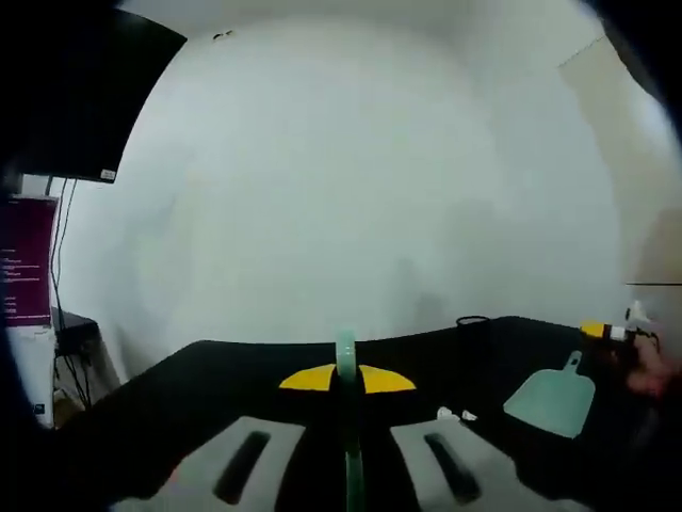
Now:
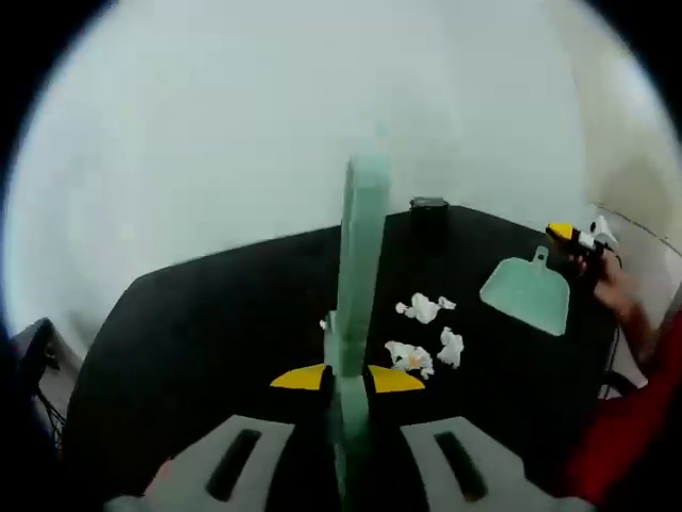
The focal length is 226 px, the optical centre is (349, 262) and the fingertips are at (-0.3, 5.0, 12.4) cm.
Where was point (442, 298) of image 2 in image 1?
[466, 411]
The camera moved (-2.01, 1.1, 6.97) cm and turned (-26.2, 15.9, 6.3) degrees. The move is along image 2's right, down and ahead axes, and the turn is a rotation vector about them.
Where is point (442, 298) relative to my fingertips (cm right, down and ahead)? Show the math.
Same point in image 1: (466, 411)
Lens distortion: too large to triangulate
Depth: about 28.2 cm
Right of the camera: about 12.5 cm
Down from the camera: about 4.8 cm
Offset = (right, down, depth) - fingertips = (12.5, 4.8, 28.2) - (-0.3, 5.0, 12.4) = (12.8, -0.2, 15.8) cm
If I closed now, would that point be between the fingertips? no
